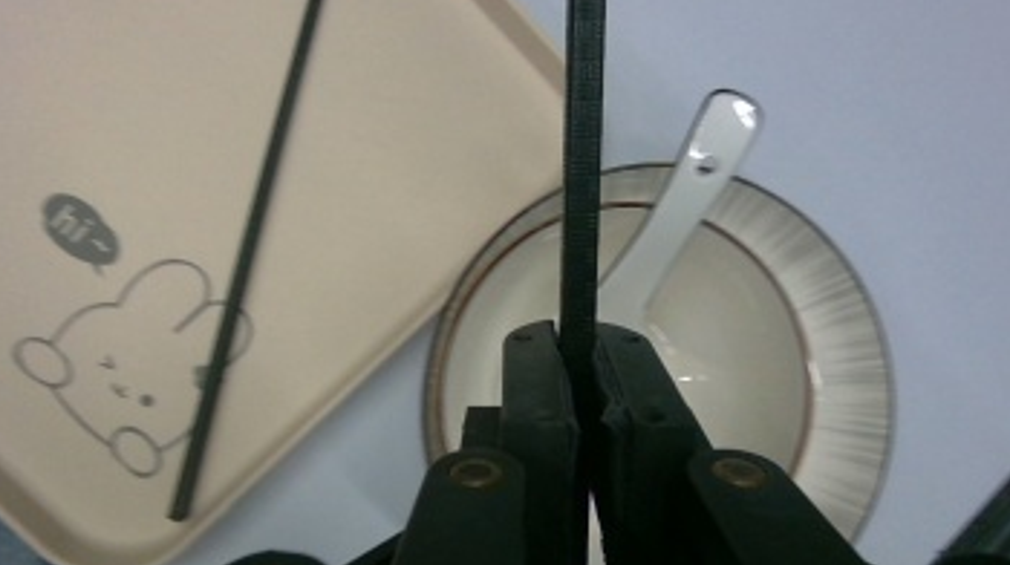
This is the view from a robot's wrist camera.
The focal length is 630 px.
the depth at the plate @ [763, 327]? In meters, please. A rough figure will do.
0.20
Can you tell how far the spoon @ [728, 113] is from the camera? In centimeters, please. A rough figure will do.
17
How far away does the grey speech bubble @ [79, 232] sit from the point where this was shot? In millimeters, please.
234
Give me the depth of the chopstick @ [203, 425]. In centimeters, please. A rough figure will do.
24
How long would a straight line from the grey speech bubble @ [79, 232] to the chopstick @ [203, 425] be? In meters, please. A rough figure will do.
0.09
